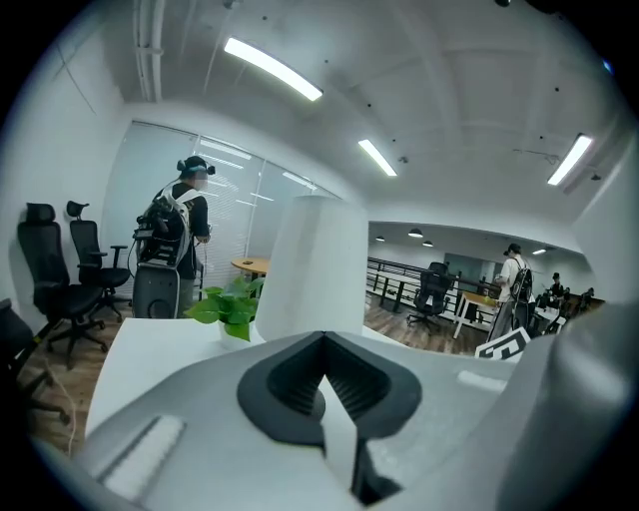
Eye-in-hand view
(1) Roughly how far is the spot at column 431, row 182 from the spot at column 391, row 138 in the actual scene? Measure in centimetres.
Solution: approx. 138.4 centimetres
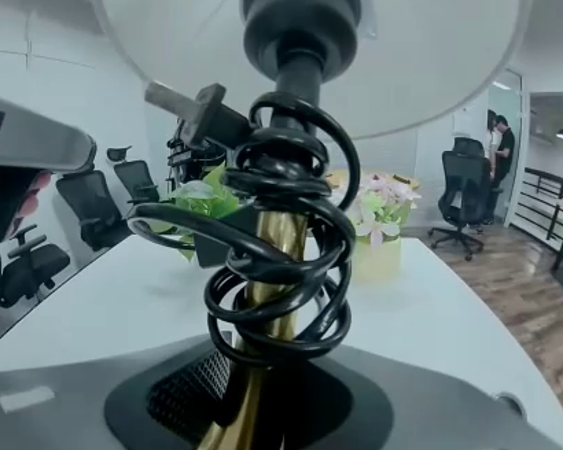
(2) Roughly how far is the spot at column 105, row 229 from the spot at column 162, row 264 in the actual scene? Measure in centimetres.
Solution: approx. 151.4 centimetres
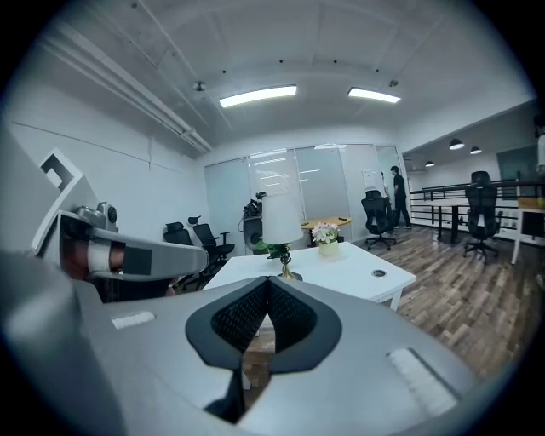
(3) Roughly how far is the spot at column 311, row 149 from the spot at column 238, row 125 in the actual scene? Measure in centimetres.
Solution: approx. 180.2 centimetres
